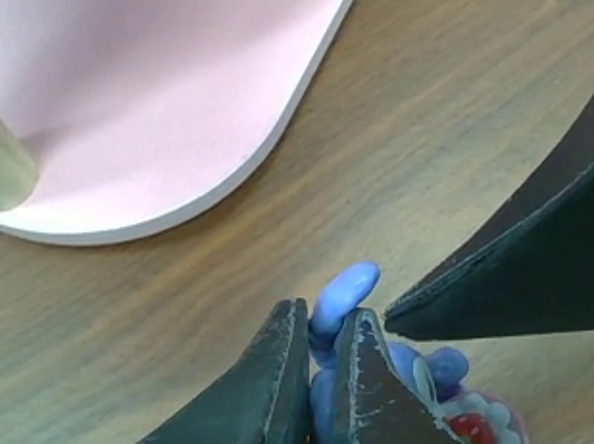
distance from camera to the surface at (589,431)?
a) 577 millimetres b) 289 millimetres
b) 289 millimetres
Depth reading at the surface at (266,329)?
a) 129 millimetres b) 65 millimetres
a) 129 millimetres
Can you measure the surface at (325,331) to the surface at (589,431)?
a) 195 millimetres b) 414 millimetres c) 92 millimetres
a) 195 millimetres
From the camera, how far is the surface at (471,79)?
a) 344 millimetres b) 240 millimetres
a) 344 millimetres
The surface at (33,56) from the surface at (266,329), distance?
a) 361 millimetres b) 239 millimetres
b) 239 millimetres
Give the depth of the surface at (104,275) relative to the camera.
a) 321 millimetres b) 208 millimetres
a) 321 millimetres
